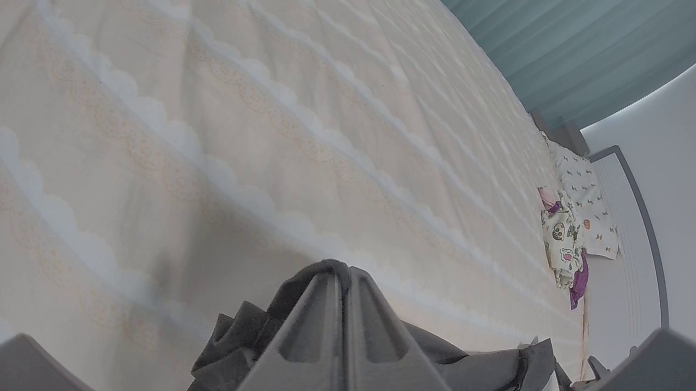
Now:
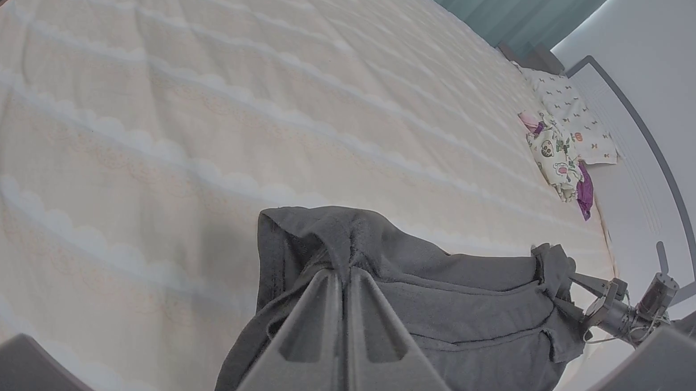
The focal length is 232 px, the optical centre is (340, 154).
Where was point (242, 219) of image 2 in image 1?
[246, 245]
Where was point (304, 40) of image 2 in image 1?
[362, 56]
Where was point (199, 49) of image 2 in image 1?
[251, 28]
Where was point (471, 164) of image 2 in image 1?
[490, 234]
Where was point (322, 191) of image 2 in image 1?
[344, 233]
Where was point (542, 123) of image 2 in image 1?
[558, 203]
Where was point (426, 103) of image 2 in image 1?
[463, 158]
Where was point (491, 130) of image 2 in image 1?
[513, 200]
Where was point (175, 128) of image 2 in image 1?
[197, 111]
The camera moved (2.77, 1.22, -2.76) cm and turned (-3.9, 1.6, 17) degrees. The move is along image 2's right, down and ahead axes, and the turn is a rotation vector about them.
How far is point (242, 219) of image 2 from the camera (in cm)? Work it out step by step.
Match in image 1: (246, 245)
Lens distortion: too large to triangulate
Depth by eye: about 15.1 cm
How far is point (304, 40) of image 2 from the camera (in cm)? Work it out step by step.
Match in image 1: (362, 56)
Lens distortion: too large to triangulate
Depth by eye: about 28.2 cm
